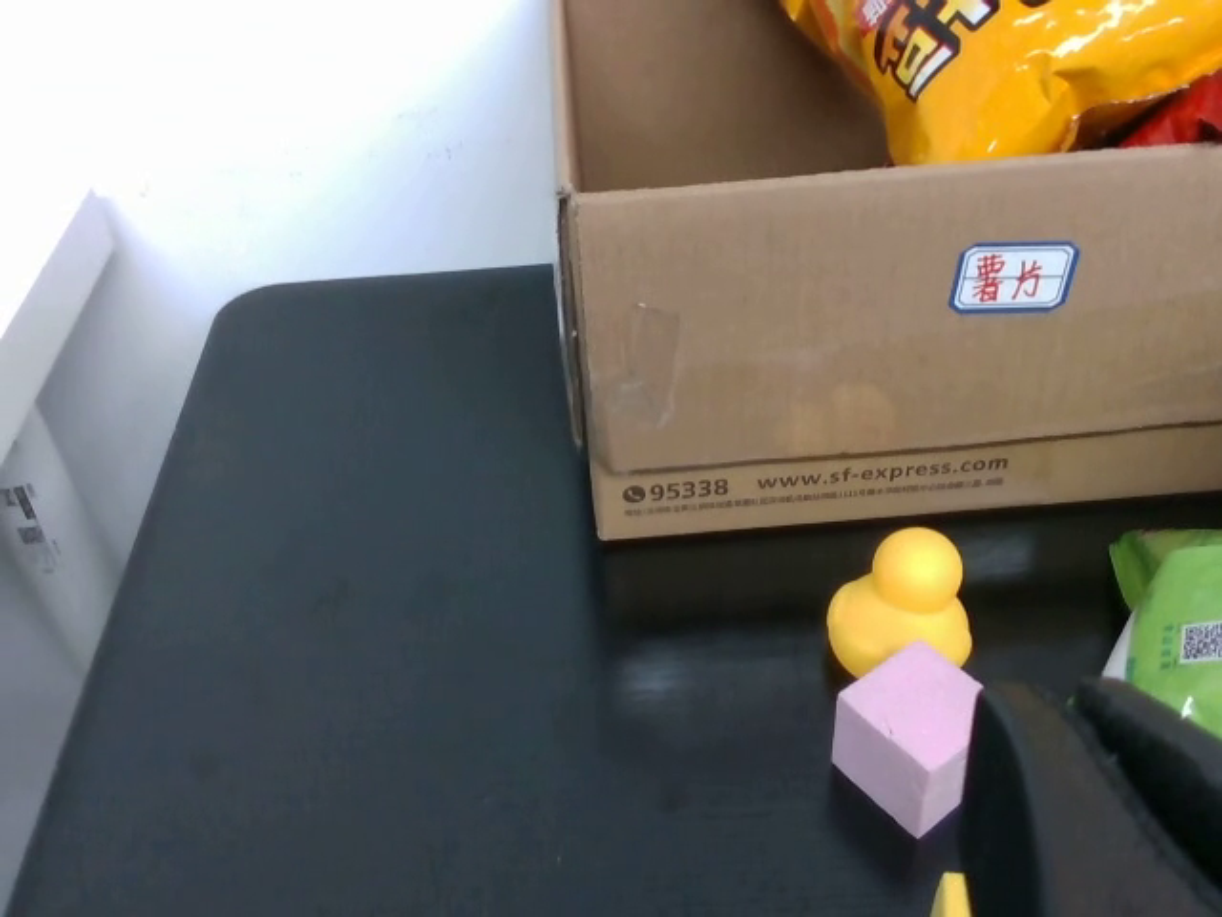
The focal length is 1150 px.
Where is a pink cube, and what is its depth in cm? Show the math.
Position in the image: (907, 736)
Opposite edges: (861, 791), (966, 674)
Span in pixels = √((966 − 861)² + (791 − 674)²) = 157 px
Real span ≈ 4.8 cm
Distance from the camera = focal length × real span ÷ span in pixels = 1150 × 4.8 ÷ 157 = 35.2 cm
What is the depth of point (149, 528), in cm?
47.0
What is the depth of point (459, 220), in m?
0.595
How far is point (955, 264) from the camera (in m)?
0.365
